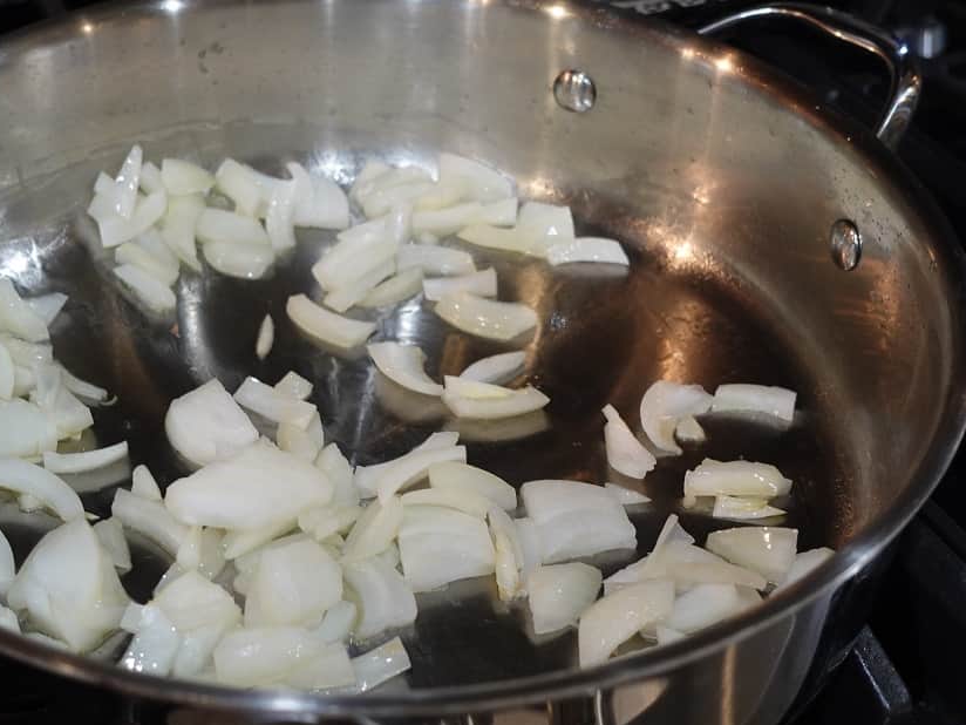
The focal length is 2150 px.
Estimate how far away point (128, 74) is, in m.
0.639
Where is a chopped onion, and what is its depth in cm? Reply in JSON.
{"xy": [249, 490], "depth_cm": 53.6}
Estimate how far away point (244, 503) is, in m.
0.534
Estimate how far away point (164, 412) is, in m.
0.581
